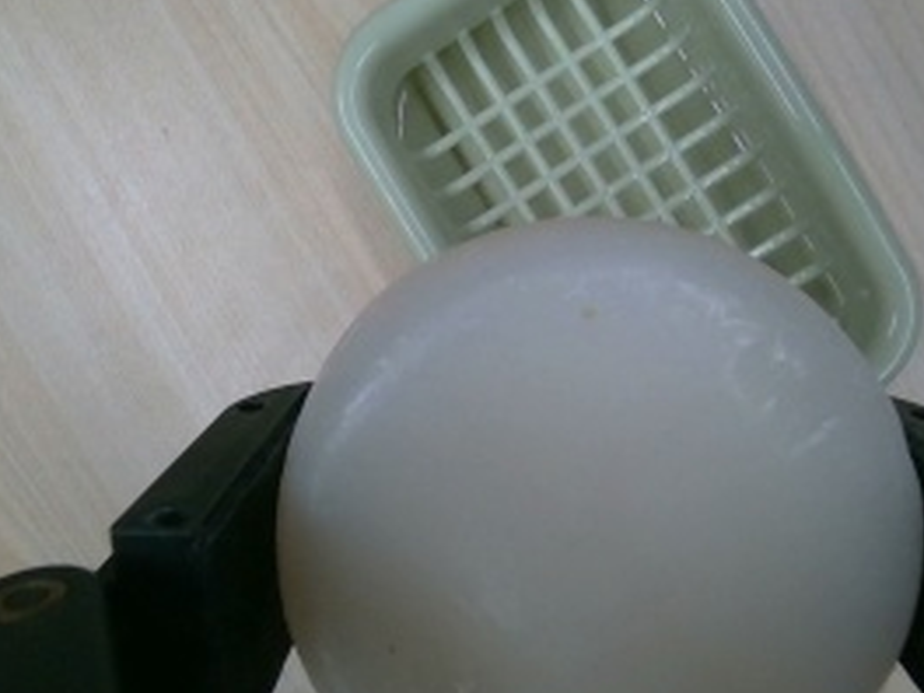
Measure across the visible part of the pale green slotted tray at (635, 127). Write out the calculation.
Physical span ≈ 10.8 cm
Opposite edges: (347, 49), (862, 181)
Span in pixels = √((862 - 347)² + (181 - 49)²) = 532 px
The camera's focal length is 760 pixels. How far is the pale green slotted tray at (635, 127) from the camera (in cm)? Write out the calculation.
Depth = focal length · physical span / span in pixels = 760 · 10.8 / 532 = 15.4 cm
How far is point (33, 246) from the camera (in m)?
0.197
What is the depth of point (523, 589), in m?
0.072
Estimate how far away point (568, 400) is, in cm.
7.1
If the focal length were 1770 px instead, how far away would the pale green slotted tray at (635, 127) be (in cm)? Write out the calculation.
Depth = focal length · physical span / span in pixels = 1770 · 10.8 / 532 = 35.9 cm
